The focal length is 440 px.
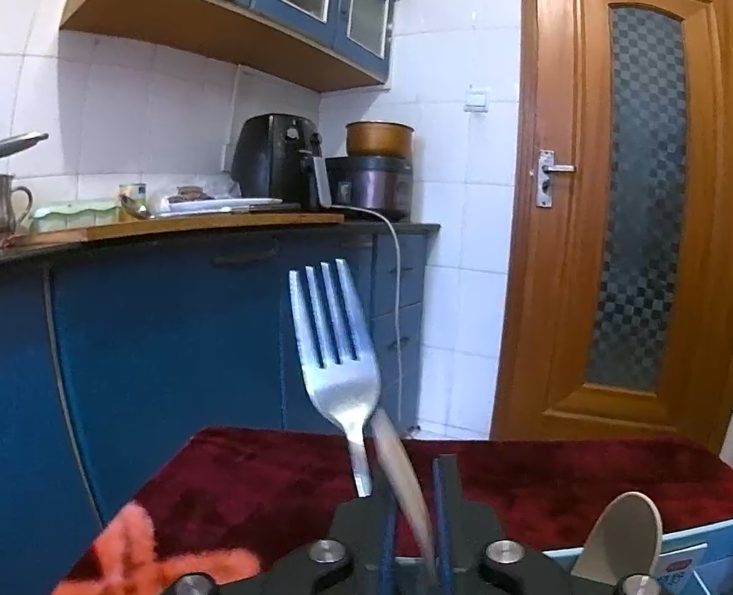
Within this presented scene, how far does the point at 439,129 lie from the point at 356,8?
525mm

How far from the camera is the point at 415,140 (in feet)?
4.88

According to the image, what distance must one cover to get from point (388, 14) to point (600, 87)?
2.675 feet

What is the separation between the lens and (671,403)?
1126 mm

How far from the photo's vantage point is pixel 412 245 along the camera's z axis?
140.3 centimetres

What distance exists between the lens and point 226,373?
2.458ft

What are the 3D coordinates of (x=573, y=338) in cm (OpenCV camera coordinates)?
(64.0, 11.8, 124.4)

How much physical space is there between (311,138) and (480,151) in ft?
1.91

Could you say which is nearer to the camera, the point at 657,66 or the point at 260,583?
the point at 260,583

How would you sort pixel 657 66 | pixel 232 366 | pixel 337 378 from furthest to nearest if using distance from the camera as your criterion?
pixel 657 66 → pixel 232 366 → pixel 337 378

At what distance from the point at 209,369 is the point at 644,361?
123.3cm

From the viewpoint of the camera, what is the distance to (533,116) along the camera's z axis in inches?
47.32

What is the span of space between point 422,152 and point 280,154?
1.954 feet

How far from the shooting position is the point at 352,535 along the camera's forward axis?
8.0 centimetres

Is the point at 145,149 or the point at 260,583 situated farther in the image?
the point at 145,149

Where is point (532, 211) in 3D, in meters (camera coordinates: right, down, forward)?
(0.493, -0.272, 1.238)

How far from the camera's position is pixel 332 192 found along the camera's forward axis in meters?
1.35

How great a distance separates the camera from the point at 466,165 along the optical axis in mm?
1410

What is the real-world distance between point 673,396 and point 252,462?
133.8cm

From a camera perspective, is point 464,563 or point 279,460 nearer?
point 464,563

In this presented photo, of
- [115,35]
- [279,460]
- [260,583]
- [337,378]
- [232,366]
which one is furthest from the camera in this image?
[115,35]

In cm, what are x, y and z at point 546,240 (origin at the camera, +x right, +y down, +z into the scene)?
(53.6, -18.1, 123.3)

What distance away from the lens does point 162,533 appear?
0.25 metres
